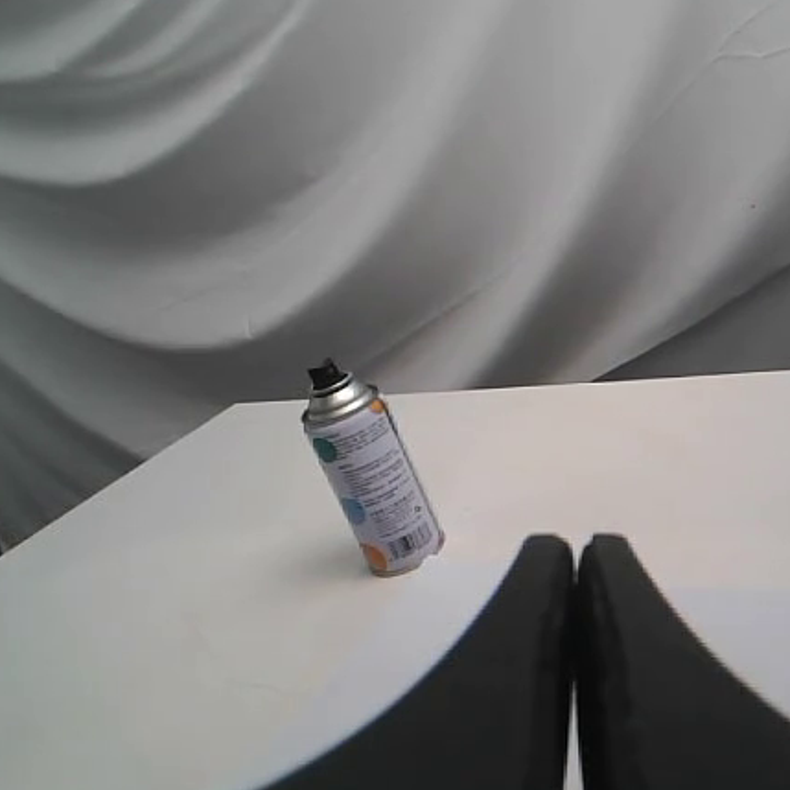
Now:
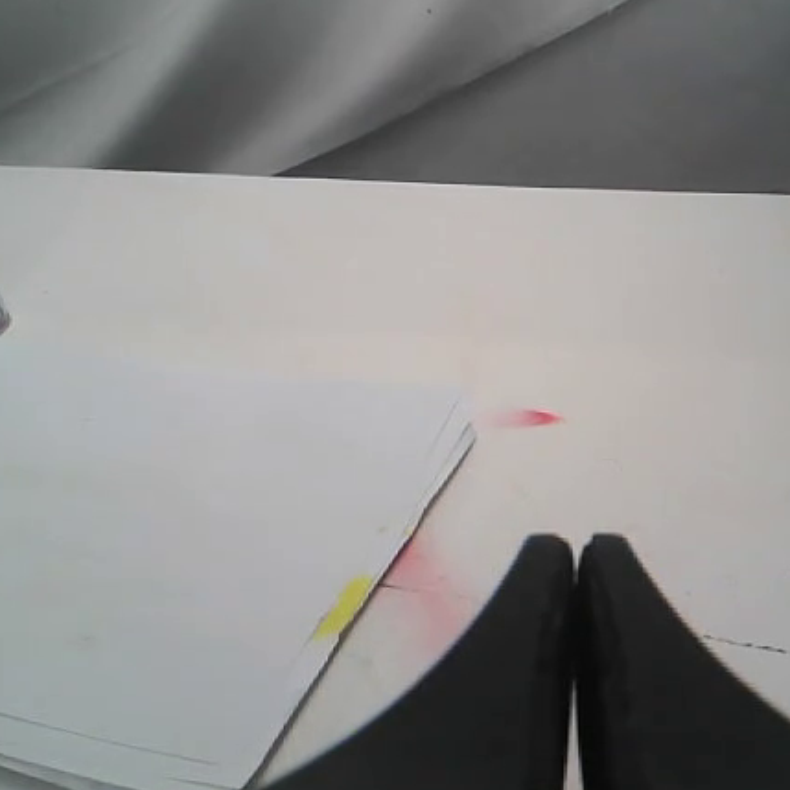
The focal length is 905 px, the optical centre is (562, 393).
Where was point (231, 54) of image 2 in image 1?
[579, 271]
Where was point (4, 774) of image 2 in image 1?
out of view
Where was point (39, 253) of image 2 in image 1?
[455, 473]
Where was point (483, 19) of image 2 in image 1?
out of view
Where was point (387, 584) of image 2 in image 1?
out of view
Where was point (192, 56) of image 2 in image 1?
[548, 277]
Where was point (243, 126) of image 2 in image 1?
[592, 328]
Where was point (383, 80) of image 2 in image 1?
[713, 272]
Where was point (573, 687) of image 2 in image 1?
on the gripper
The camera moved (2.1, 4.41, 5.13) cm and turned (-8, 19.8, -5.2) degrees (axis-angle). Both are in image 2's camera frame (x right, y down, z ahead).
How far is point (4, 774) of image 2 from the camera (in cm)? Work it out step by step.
In image 1: out of view, so can't triangulate
Depth: about 30.2 cm
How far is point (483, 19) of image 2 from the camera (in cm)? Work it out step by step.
In image 1: out of view, so can't triangulate
Depth: about 87.6 cm
